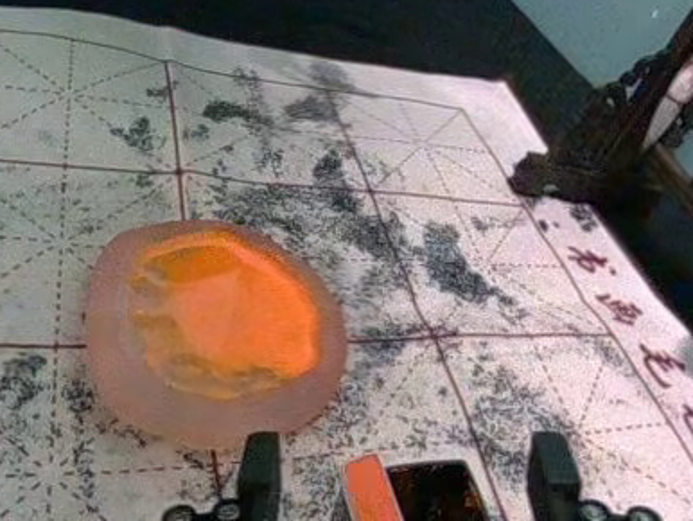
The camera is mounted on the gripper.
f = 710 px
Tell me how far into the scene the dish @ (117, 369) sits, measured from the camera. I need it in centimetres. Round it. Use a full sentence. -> The dish @ (117, 369) appears at a camera distance of 23 centimetres.
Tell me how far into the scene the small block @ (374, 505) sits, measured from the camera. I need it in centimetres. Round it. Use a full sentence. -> The small block @ (374, 505) appears at a camera distance of 17 centimetres.
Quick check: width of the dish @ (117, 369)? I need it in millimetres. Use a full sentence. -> In reality, the dish @ (117, 369) is 95 millimetres wide.
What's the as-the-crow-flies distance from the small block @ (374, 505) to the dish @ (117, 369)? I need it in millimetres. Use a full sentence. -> distance from the small block @ (374, 505) to the dish @ (117, 369) is roughly 104 millimetres
